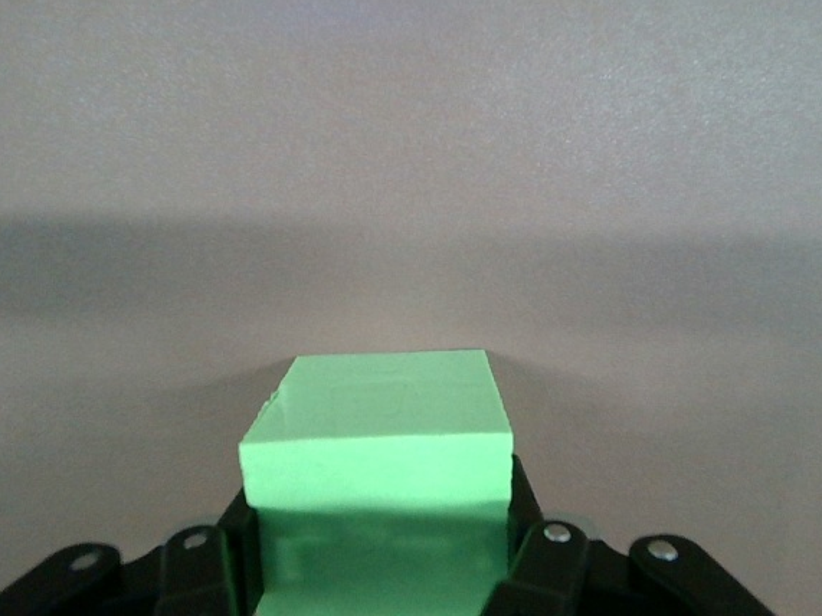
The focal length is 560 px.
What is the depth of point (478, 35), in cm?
16.5
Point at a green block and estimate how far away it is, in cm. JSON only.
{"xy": [375, 458], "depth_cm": 12.7}
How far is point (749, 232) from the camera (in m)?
0.18
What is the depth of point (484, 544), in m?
0.13
